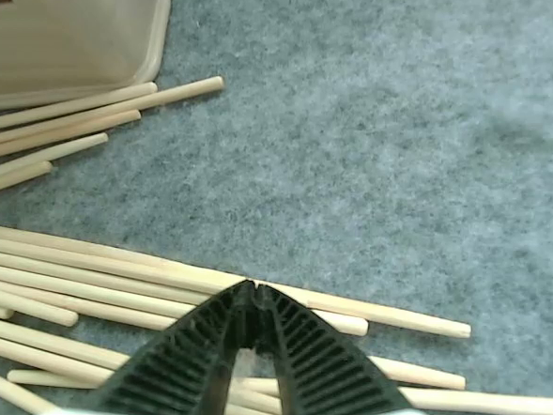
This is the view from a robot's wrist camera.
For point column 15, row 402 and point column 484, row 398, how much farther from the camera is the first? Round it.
Roughly 3 centimetres.
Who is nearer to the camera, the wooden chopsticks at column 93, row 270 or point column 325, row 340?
Point column 325, row 340.
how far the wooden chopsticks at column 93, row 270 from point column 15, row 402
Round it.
Roughly 5 centimetres.
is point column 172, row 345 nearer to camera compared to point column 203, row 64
Yes.
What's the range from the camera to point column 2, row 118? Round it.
Roughly 21 centimetres.
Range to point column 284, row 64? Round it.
Roughly 19 centimetres.
